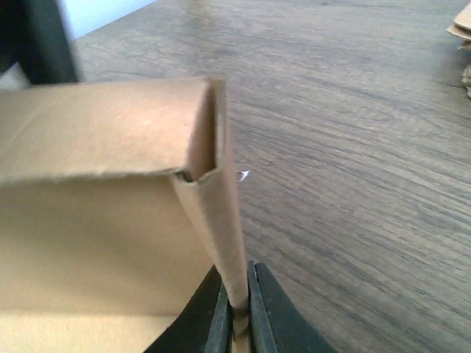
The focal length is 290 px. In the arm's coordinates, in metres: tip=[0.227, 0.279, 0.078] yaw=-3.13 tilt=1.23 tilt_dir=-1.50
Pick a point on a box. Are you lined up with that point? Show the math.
Box: at (105, 168)
Where the gripper would land if lowered vertically: (238, 280)
Offset right in the picture: about -0.011 m
Offset up in the picture: about -0.010 m (measured in the arm's xy plane; from this camera angle, the point appears above the landing spot)
Picture right, in the arm's axes = (cos(yaw), sin(yaw)) = (cos(-3.13), sin(-3.13)) = (-1.000, -0.012)
Picture up, in the arm's axes = (-sin(yaw), cos(yaw)) = (0.012, -1.000)
Move = offset right * picture right + offset up * picture up = -0.011 * (-1.000, -0.012) + (-0.010) * (0.012, -1.000) = (0.011, 0.010) m
Target = tip + move = (0.227, 0.279) + (0.011, 0.010) = (0.238, 0.289) m
Length of the move = sqrt(0.011^2 + 0.010^2) = 0.015 m
Lined up (within 0.02 m)? 0.015 < 0.02, so yes
